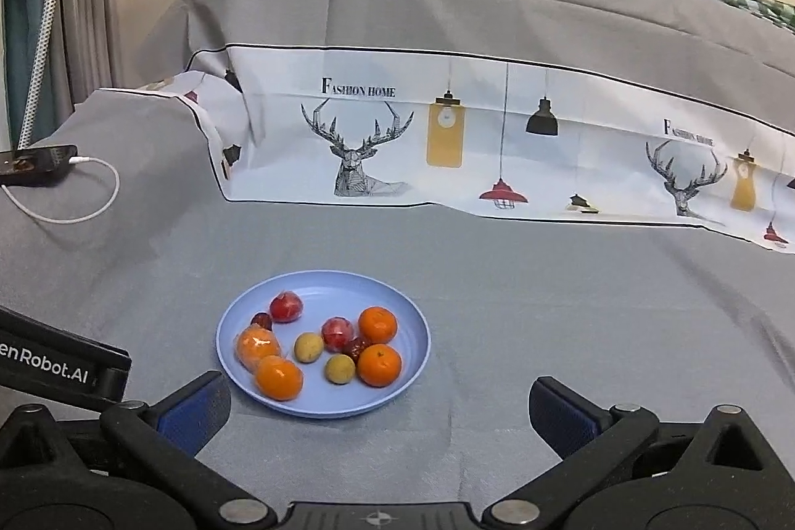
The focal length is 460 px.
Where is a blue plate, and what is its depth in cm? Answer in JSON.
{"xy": [328, 293], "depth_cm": 49.5}
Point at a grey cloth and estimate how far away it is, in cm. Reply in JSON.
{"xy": [678, 322], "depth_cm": 48.2}
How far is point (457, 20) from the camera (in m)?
0.692
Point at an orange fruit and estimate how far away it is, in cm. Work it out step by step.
Pixel: (379, 363)
Edges: (363, 381), (394, 350)
Apparent size = √((394 − 363)² + (381 − 350)²) = 44 px
Actual size ≈ 3.8 cm
Distance from the camera = focal length × actual size ÷ apparent size = 460 × 3.8 ÷ 44 = 39.7 cm
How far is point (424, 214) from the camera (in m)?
0.675
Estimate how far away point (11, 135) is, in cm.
79.0
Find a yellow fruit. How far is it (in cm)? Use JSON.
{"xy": [341, 369], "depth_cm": 39.3}
